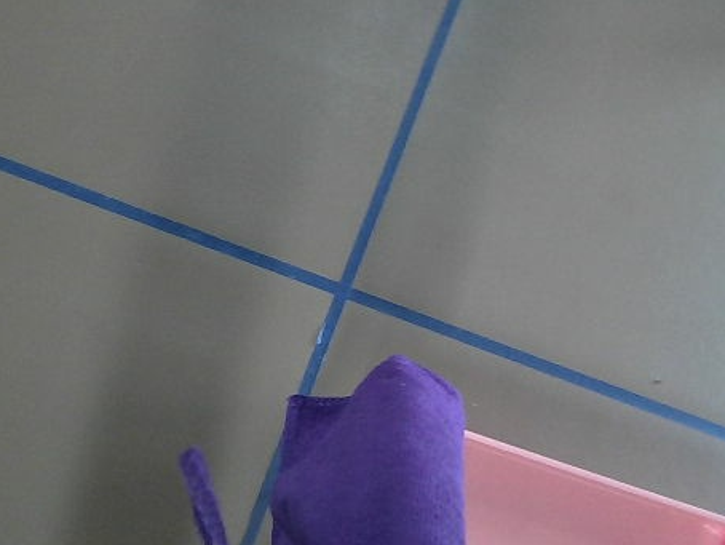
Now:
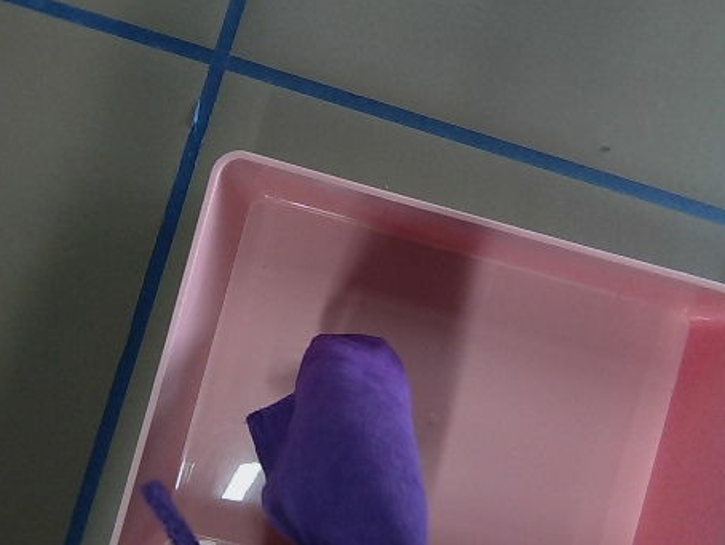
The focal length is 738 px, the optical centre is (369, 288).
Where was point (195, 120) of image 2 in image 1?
[318, 342]
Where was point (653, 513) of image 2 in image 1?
out of view
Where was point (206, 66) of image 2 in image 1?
[331, 296]
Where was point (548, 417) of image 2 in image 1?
out of view
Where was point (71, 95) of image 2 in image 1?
[216, 314]
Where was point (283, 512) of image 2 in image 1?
on the gripper
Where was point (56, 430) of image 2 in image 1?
out of view
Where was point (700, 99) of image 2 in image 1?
out of view
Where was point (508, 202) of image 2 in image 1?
[576, 423]
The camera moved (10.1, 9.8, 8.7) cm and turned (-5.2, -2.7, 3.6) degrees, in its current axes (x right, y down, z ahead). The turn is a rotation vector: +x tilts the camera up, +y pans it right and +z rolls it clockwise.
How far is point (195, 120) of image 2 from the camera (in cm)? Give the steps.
Same point in image 1: (318, 342)
Lens distortion: small
Without the rotation = (318, 342) rotated by (5.2, 2.7, -3.6) degrees = (354, 277)
Parallax in x = 354 - 195 = 159 px
Pixels from centre = 354 - 369 = -15 px
Depth = (focal length · move right - pixels from centre · move ahead) / parallax = (738 · 10.1 - (-15) · 8.7) / 159 = (7453.8 - (-130.5)) / 159 = 7584.3 / 159 = 47.7 cm
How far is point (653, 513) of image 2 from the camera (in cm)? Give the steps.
Same point in image 1: out of view, so can't triangulate
Depth ≈ 47.4 cm
